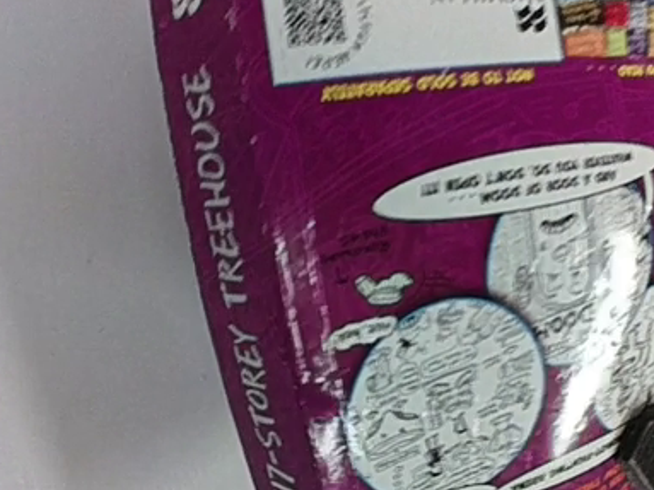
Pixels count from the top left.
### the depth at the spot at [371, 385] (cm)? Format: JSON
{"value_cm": 10.6}

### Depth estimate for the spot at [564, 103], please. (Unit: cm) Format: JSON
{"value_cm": 11.2}

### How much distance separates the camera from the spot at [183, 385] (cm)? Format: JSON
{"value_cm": 25.1}

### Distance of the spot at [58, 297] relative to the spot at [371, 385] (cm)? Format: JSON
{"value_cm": 15.2}

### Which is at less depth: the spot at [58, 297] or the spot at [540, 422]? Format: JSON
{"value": "spot at [540, 422]"}

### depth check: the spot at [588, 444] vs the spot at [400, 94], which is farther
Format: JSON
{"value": "spot at [588, 444]"}

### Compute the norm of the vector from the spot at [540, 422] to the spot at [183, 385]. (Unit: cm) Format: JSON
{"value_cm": 17.1}

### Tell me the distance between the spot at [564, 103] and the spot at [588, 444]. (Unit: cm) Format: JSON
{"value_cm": 8.9}

